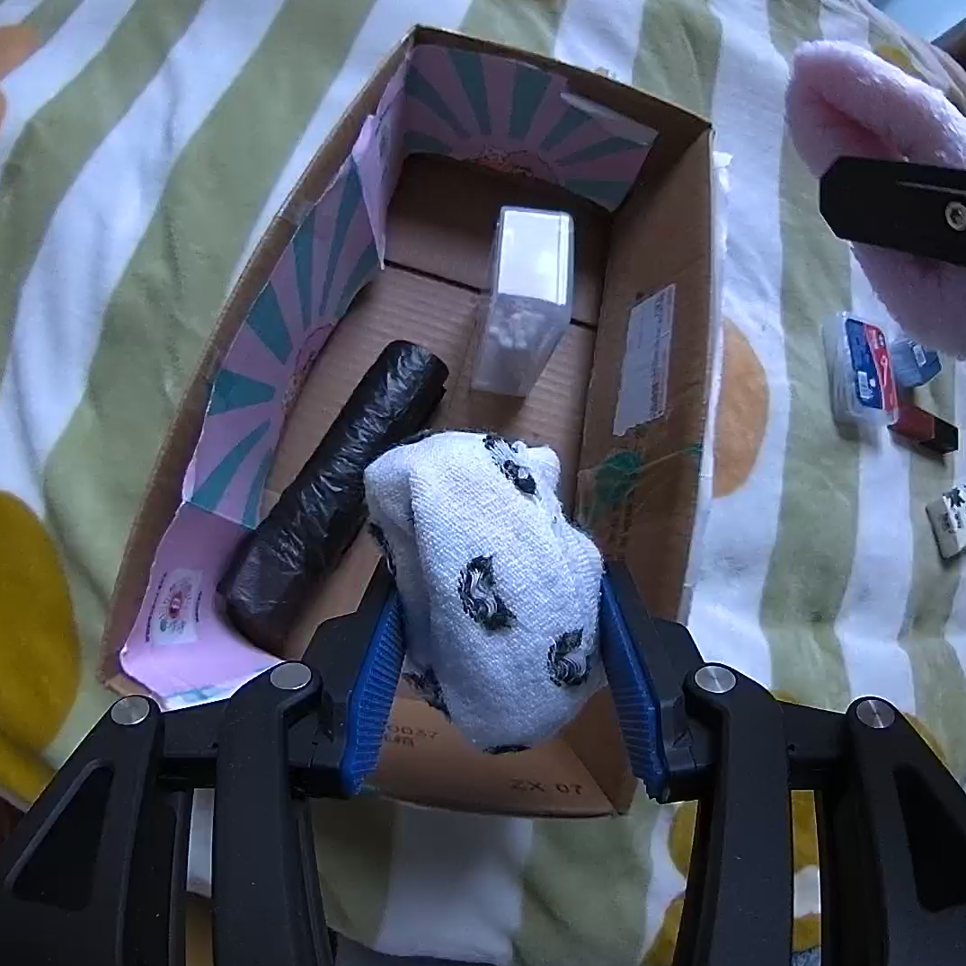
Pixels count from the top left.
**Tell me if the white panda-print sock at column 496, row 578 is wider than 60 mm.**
no

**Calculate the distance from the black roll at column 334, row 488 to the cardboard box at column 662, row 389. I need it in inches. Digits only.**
5.5

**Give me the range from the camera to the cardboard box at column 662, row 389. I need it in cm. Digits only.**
21.3

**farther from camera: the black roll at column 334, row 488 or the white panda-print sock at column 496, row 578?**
black roll

